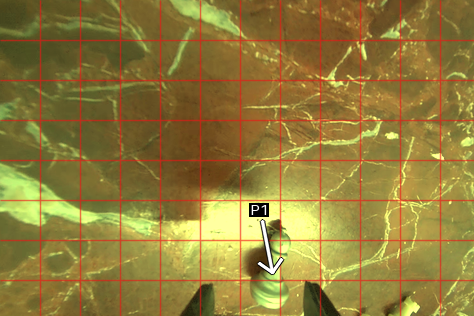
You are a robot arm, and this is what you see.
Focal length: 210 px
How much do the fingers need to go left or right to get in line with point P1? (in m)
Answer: Right by 0.009 meters
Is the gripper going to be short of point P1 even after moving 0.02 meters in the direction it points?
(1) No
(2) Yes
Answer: (2)
